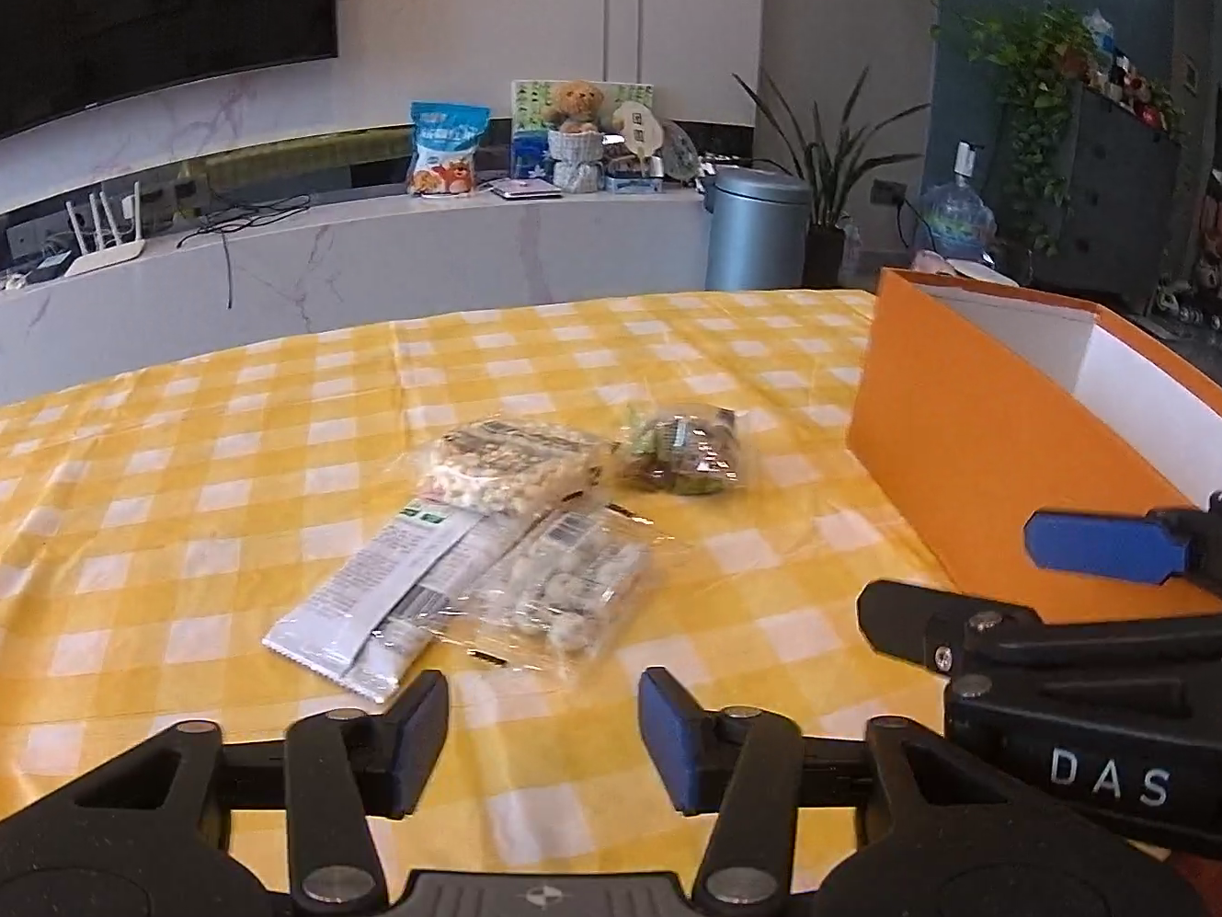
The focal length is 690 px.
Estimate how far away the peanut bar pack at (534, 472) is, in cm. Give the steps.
Actual size ≈ 8.3 cm
Opposite edges: (431, 453), (599, 484)
Apparent size = sqrt((599 - 431)^2 + (484 - 453)^2) = 171 px
Depth = focal length * actual size / apparent size = 690 * 8.3 / 171 = 33.5 cm
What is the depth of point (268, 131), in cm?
139.2
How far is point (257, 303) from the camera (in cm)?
139.8
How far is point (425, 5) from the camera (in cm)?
131.0
